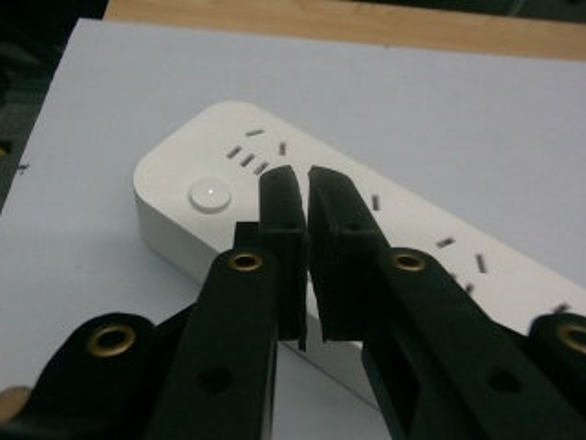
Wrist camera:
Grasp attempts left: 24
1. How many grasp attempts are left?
24 grasp attempts
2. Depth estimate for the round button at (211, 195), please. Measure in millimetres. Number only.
138
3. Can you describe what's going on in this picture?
A black two-jawed gripper with brass-coloured rings at its joints is held over a white device with slots in its top. The device rests on a pale, flat surface, with a strip of light wood visible behind it.
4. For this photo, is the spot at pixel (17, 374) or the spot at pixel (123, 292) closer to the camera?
spot at pixel (17, 374)
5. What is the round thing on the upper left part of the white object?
It is a white round button.
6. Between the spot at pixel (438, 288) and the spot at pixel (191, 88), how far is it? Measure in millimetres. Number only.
196
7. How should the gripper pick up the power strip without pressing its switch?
Close the jaws across its narrow sides, well away from the round button at the end.
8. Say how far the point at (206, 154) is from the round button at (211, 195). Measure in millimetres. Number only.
21
